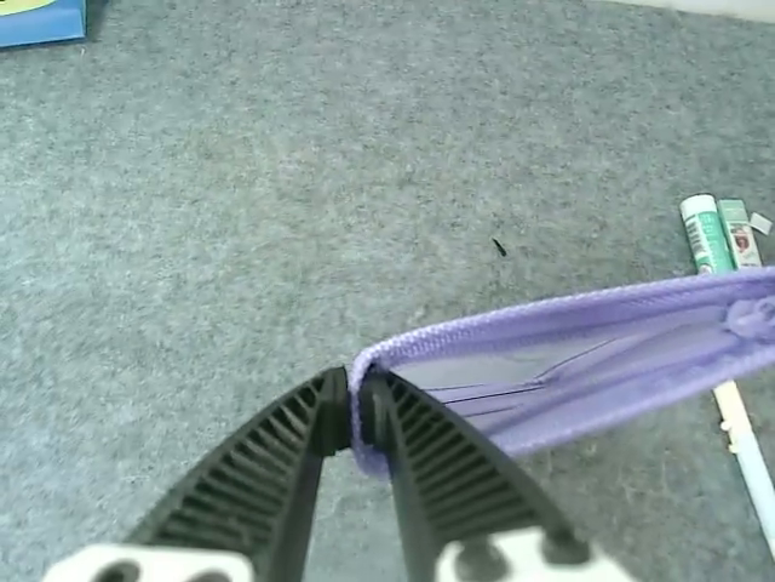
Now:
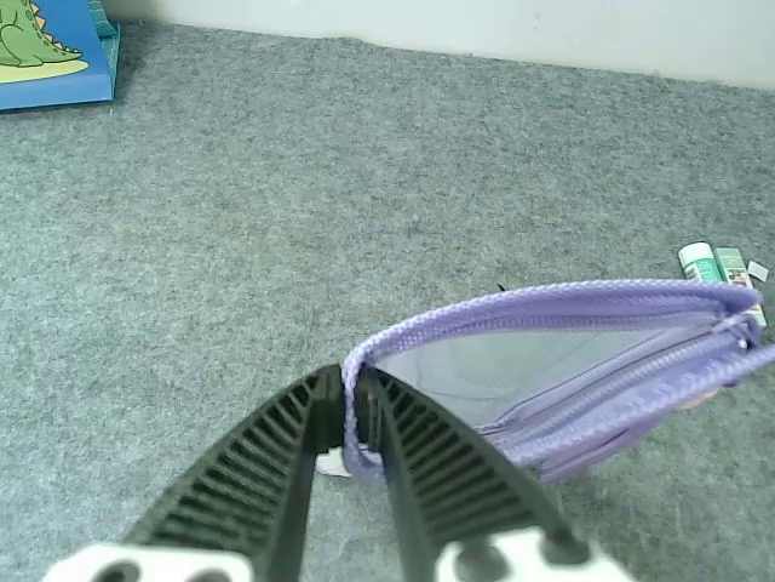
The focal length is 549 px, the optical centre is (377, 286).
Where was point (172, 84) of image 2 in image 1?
[148, 19]
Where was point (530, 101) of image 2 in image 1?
[532, 37]
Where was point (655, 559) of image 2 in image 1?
[639, 512]
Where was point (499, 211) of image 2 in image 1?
[497, 161]
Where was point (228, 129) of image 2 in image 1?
[209, 70]
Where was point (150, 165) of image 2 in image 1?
[128, 112]
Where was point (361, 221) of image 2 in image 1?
[352, 172]
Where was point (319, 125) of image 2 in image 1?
[306, 66]
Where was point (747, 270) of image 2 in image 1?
[750, 223]
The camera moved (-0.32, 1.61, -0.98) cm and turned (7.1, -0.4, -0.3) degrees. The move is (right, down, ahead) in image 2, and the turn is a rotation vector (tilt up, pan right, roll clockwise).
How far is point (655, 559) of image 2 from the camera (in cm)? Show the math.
Same point in image 1: (639, 512)
Lens distortion: small
Without the rotation = (639, 512) rotated by (-7.1, 0.4, 0.3) degrees = (659, 599)
Parallax in y = 599 - 559 = 40 px
Pixels from centre = 599 - 286 = 313 px
Depth = (focal length * move down - pixels from centre * move ahead) / parallax = (549 * 1.61 - 313 * (-0.98)) / 40 = (883.89 - (-306.74)) / 40 = 1190.63 / 40 = 29.8 cm
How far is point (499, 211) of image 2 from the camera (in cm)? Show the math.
Same point in image 1: (497, 161)
Lens distortion: small
Without the rotation = (497, 161) rotated by (-7.1, 0.4, 0.3) degrees = (499, 231)
Parallax in y = 231 - 211 = 20 px
Pixels from centre = 231 - 286 = -55 px
Depth = (focal length * move down - pixels from centre * move ahead) / parallax = (549 * 1.61 - (-55) * (-0.98)) / 20 = (883.89 - 53.9) / 20 = 829.99 / 20 = 41.5 cm
